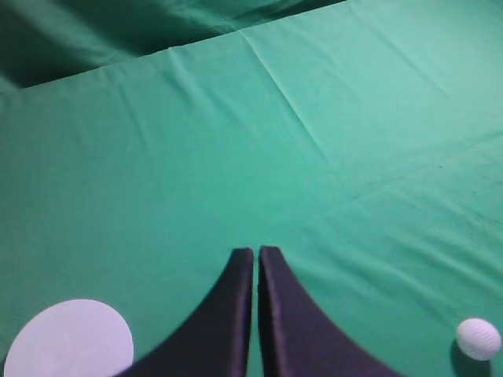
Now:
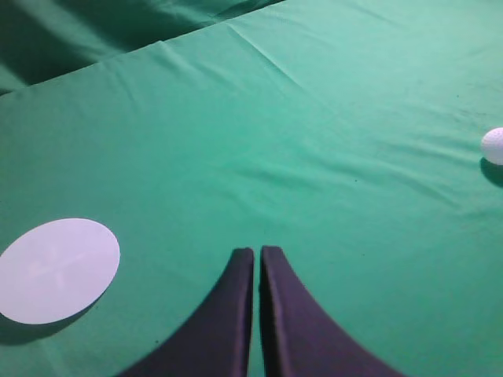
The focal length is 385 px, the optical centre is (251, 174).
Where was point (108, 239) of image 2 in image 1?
[121, 330]
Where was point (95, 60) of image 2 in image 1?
[97, 64]
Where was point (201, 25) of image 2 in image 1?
[216, 30]
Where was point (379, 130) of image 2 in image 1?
[395, 225]
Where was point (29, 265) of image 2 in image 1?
[41, 355]
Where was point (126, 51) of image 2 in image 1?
[131, 54]
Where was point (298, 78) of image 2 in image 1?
[317, 135]
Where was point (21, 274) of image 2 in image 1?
[34, 367]
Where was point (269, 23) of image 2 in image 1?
[290, 44]
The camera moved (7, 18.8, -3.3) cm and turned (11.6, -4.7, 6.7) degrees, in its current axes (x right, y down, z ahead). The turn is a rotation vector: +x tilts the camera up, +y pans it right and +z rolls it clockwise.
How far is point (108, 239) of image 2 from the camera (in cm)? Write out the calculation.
Same point in image 1: (121, 330)
Lens distortion: small
Without the rotation = (121, 330) rotated by (-11.6, 4.7, -6.7) degrees = (168, 439)
Disparity in y = 439 - 239 = 200 px
Pixels from centre = 439 - 174 = 265 px
Depth = (focal length × move down - pixels from centre × move ahead) / disparity = (385 × 18.8 - 265 × (-3.3)) / 200 = (7238 - (-874.5)) / 200 = 8112.5 / 200 = 40.6 cm
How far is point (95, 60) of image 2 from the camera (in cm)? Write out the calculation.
Same point in image 1: (97, 64)
Lens distortion: small
Without the rotation = (97, 64) rotated by (-11.6, 4.7, -6.7) degrees = (130, 162)
Disparity in y = 162 - 60 = 102 px
Pixels from centre = 162 - 174 = -12 px
Depth = (focal length × move down - pixels from centre × move ahead) / disparity = (385 × 18.8 - (-12) × (-3.3)) / 102 = (7238 - 39.6) / 102 = 7198.4 / 102 = 70.6 cm
